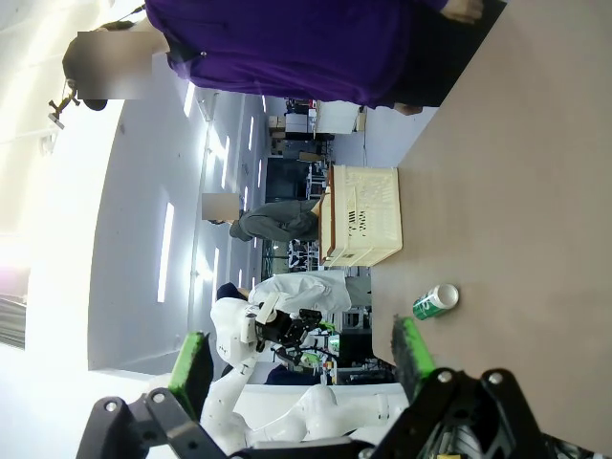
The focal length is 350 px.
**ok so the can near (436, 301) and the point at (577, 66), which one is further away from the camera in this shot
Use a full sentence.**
From the camera's viewpoint, the farther of the can near (436, 301) and the point at (577, 66) is the can near (436, 301).

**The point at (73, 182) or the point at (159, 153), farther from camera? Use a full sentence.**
Out of the point at (73, 182) and the point at (159, 153), the one further from the camera is the point at (159, 153).

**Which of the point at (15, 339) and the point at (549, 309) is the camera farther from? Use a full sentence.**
Out of the point at (15, 339) and the point at (549, 309), the one further from the camera is the point at (15, 339).

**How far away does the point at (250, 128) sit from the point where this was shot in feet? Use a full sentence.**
From the look of it, the point at (250, 128) is 16.4 feet from the camera.

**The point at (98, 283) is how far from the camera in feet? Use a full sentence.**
The depth of the point at (98, 283) is 6.8 feet.

